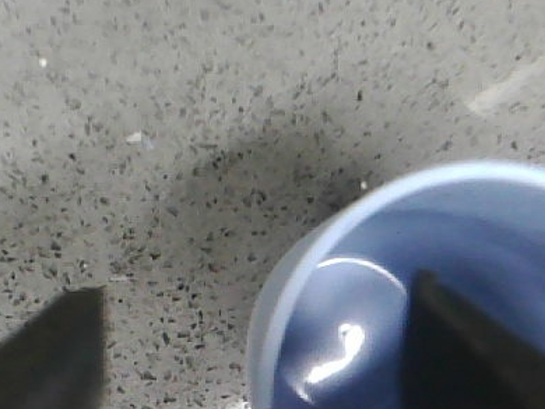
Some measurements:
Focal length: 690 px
Is the point at (267, 187) or is the point at (491, 256) the farther one from the camera?
A: the point at (491, 256)
B: the point at (267, 187)
B
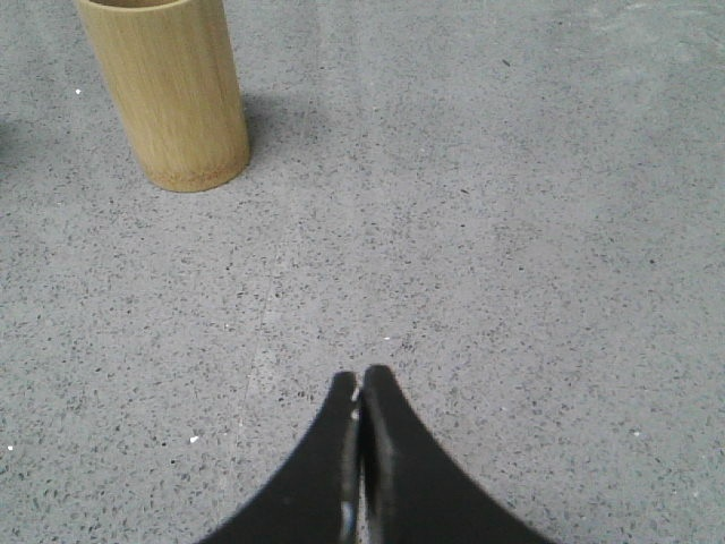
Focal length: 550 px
Is the point at (40, 227) or is the point at (627, 120) the farther one from the camera?
A: the point at (627, 120)
B: the point at (40, 227)
A
